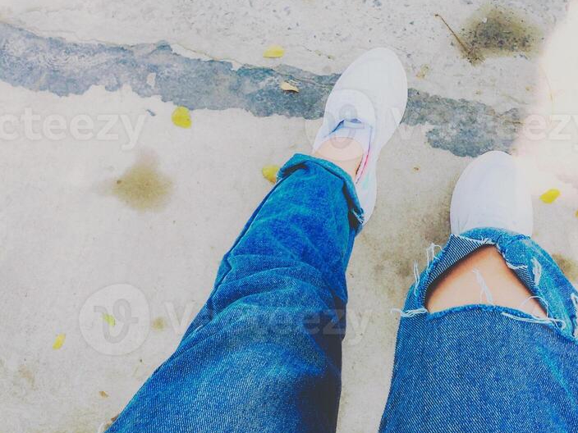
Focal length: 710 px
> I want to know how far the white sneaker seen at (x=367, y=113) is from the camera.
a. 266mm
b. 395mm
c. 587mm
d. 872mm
d
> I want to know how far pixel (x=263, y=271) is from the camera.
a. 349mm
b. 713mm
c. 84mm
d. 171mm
b
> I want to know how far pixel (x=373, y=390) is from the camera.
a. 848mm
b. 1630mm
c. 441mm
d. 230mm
a
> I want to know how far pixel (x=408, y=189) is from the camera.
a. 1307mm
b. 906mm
b
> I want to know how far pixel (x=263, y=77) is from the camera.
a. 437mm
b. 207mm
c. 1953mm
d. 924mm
d
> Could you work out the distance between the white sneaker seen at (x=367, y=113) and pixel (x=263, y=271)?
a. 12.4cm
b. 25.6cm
b
